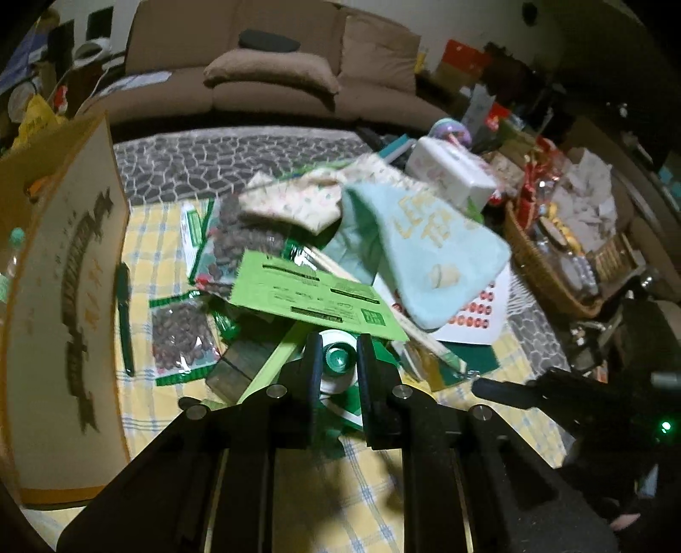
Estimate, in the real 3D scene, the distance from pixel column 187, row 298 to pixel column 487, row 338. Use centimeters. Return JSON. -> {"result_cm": 32.3}
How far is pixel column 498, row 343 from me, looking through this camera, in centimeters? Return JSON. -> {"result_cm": 30.8}
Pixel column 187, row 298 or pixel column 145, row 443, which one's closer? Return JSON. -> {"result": "pixel column 145, row 443"}
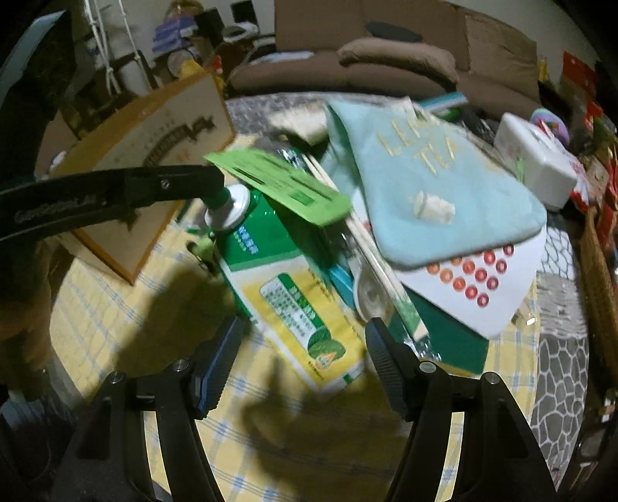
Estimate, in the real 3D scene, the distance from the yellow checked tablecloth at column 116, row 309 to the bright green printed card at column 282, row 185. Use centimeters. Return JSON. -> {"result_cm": 26.4}
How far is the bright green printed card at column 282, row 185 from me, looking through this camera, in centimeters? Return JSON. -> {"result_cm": 17.4}
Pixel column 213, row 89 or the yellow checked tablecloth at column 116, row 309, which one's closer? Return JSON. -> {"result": "yellow checked tablecloth at column 116, row 309"}
